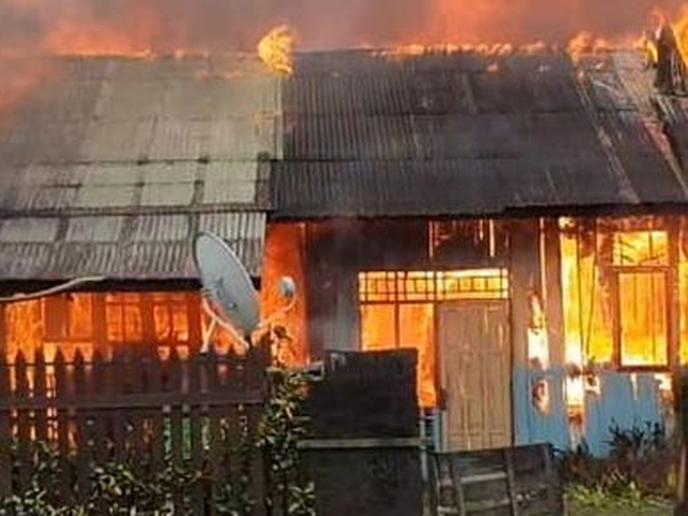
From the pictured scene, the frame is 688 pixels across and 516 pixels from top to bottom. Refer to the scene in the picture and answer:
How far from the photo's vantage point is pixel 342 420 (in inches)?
402

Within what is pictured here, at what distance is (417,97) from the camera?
16.2 meters

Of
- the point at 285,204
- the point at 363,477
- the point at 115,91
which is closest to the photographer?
the point at 363,477

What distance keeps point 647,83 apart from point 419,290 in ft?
11.6

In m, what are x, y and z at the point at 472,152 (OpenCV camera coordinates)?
(1.24, -1.02, 14.83)

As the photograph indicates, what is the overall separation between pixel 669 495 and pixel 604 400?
54.2 inches

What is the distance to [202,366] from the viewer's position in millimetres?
10224

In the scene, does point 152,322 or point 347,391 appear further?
point 152,322

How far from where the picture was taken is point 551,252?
14966 mm

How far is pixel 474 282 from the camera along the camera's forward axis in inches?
587

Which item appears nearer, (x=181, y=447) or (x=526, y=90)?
(x=181, y=447)

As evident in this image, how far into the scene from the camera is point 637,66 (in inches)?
656

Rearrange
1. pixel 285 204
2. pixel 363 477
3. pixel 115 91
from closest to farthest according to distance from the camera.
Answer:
pixel 363 477 < pixel 285 204 < pixel 115 91

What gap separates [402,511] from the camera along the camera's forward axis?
1021 cm

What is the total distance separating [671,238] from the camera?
49.3ft

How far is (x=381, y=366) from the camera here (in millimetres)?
10176

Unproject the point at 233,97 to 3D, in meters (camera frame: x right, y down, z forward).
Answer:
(-1.21, -1.75, 16.53)

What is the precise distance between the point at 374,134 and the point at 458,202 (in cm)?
171

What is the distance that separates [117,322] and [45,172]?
5.44 feet

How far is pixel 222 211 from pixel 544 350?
347 centimetres

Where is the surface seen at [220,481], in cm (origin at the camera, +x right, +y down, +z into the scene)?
(-83, 149, 1021)

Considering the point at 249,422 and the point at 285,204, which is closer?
the point at 249,422

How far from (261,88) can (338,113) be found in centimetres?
123
